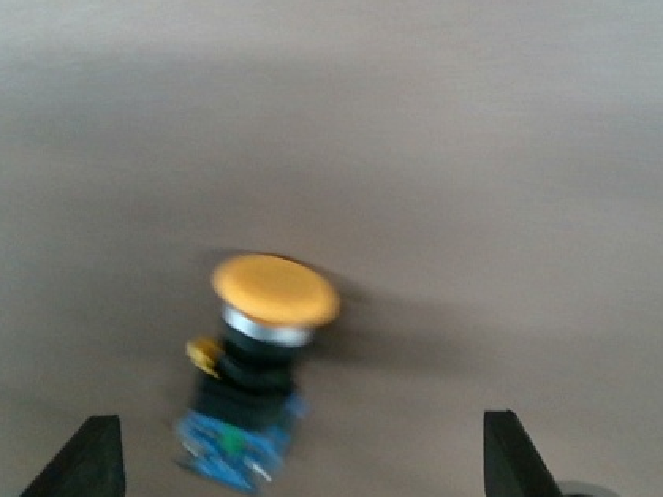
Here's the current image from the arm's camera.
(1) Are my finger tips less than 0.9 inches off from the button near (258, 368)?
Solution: no
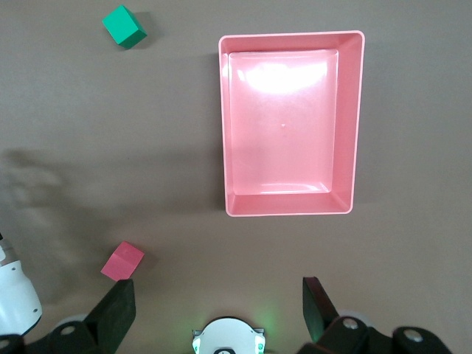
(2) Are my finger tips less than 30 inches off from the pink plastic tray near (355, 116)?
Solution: yes
